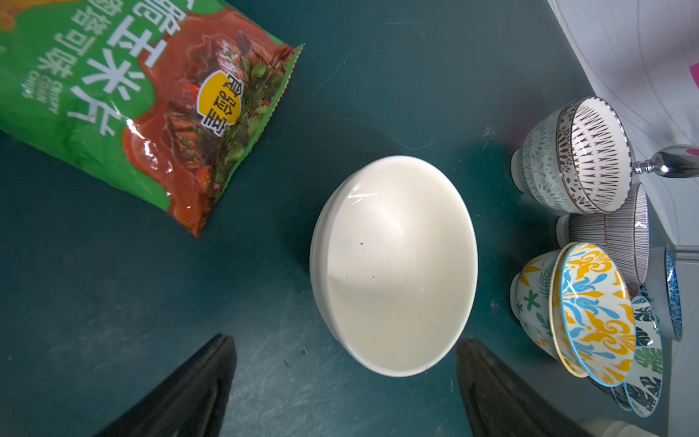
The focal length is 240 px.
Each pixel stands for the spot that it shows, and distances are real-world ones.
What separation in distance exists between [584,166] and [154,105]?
41.4cm

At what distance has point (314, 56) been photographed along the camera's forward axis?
0.185 meters

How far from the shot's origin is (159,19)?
120 mm

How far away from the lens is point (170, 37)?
0.397 ft

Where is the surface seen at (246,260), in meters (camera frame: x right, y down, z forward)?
(-0.063, 0.028, 0.153)

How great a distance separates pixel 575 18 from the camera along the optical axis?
15.11 inches

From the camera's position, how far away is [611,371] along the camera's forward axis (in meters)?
0.232

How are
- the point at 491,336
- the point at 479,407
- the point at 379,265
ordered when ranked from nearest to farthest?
the point at 479,407
the point at 379,265
the point at 491,336

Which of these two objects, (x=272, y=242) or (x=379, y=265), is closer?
(x=272, y=242)

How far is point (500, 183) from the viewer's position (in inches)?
10.86

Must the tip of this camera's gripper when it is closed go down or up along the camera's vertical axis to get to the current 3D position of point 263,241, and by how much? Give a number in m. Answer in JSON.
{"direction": "up", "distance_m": 0.033}

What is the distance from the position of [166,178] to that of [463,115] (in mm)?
264

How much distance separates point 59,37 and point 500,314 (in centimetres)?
36.5

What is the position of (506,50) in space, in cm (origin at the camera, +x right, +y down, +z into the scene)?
(19.8, -18.8, 30.0)

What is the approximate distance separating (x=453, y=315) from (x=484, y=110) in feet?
0.724

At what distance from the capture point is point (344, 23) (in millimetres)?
199

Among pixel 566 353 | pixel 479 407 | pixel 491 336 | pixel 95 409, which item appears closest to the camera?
pixel 479 407

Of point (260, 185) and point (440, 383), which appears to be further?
point (440, 383)

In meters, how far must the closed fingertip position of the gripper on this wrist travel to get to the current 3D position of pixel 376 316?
0.069

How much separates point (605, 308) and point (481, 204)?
159 mm

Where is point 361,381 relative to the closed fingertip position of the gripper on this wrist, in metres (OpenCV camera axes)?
(0.011, 0.067, 0.087)

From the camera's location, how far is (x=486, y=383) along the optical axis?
78 millimetres

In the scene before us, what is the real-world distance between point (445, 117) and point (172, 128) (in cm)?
22.8

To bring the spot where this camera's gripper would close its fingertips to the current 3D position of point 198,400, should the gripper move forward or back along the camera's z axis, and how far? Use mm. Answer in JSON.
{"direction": "back", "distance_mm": 21}

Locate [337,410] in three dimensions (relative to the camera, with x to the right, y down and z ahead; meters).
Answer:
(-0.006, 0.130, 0.173)

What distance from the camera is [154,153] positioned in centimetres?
11.3

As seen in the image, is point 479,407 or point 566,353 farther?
point 566,353
